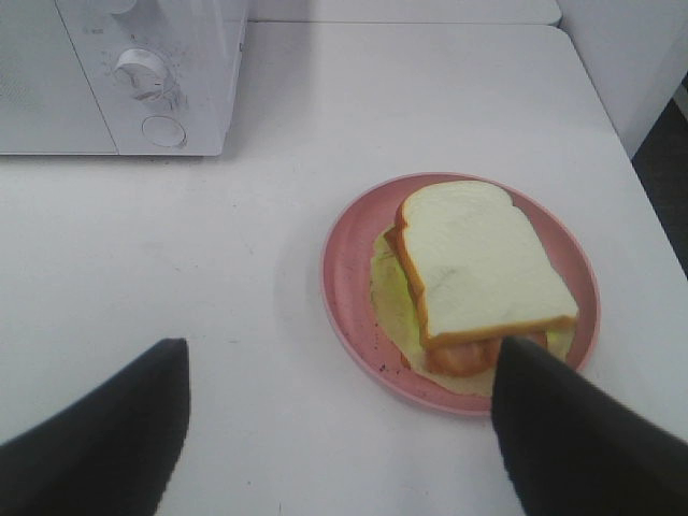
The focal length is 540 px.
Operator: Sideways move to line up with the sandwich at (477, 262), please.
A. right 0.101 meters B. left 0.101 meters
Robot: A
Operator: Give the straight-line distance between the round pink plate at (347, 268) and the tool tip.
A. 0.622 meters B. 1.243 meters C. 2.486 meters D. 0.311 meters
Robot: D
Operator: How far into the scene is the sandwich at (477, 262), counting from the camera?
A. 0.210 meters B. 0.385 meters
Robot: B
